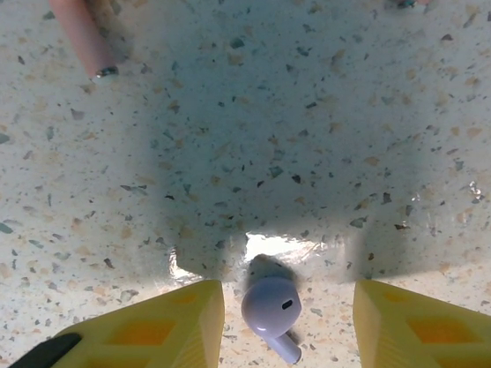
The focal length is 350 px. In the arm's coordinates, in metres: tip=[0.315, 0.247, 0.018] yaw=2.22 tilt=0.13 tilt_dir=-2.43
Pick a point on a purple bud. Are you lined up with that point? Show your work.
Purple bud: pixel (271, 304)
Going straight down, the gripper lands at: (288, 297)
Gap right in the image ≈ -0.004 m
Gap up in the image ≈ -0.001 m
Image right, in the arm's axes = (cos(yaw), sin(yaw)) = (cos(2.22), sin(2.22)) = (-0.605, 0.797)
Image up, in the arm's axes = (-sin(yaw), cos(yaw)) = (-0.797, -0.605)
Move = gap right * image right + gap up * image up = -0.004 * (-0.605, 0.797) + (-0.001) * (-0.797, -0.605) = (0.003, -0.003) m
Target = tip + move = (0.315, 0.247) + (0.003, -0.003) = (0.318, 0.244) m
Distance to move = sqrt(0.003^2 + (-0.003)^2) = 0.004 m
Lined up (within 0.02 m)? 0.004 < 0.02, so yes
